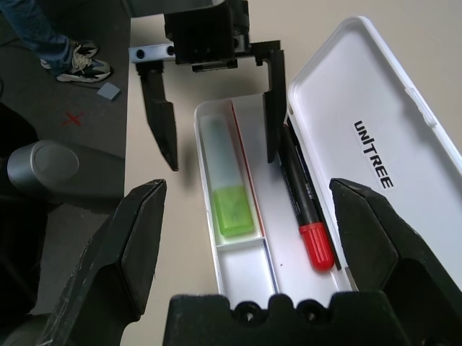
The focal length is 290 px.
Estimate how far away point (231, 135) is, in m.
0.26
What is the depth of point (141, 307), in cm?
9.0
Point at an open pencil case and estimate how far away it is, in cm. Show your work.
Position in the image: (380, 108)
Opposite edges: (202, 181), (454, 145)
Apparent span = √((454 − 202)² + (181 − 145)²) = 255 px
Actual span ≈ 16.9 cm
Distance from the camera = focal length × actual span / apparent span = 290 × 16.9 / 255 = 19.2 cm
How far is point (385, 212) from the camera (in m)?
0.09
